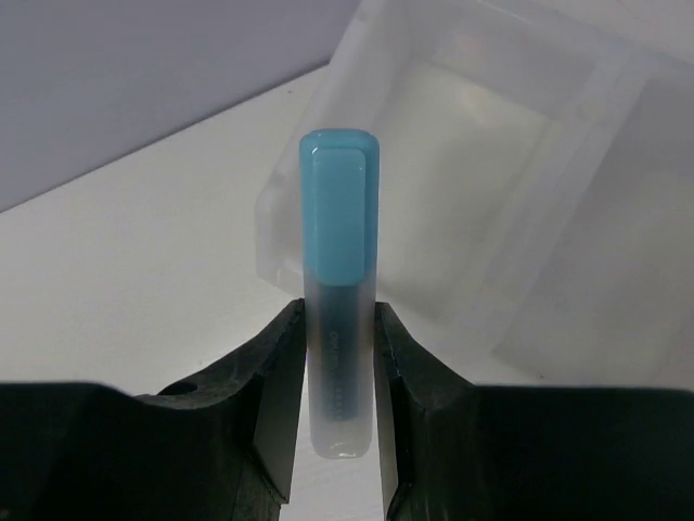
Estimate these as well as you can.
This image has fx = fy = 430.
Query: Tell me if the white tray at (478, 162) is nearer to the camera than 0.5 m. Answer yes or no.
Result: yes
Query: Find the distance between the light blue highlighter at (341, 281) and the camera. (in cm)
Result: Its depth is about 12.6 cm.
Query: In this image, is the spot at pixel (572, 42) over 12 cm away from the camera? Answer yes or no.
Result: yes
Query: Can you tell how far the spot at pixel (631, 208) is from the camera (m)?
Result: The camera is 0.248 m from the spot at pixel (631, 208).
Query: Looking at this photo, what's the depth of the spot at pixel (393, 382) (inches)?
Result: Its depth is about 3.1 in.
